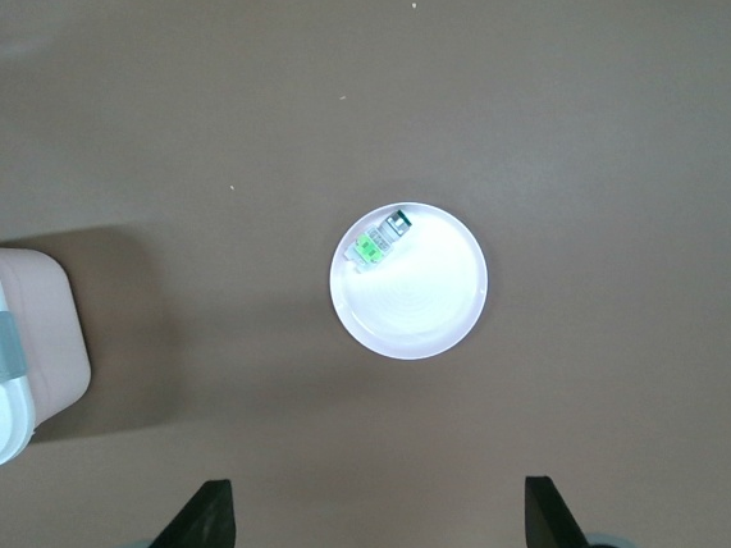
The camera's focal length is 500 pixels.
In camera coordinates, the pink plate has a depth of 60.0 centimetres.
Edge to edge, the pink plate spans 18.8 centimetres.
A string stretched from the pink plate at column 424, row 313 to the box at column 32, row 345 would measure 42.0 centimetres.
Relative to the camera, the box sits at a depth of 50.9 centimetres.
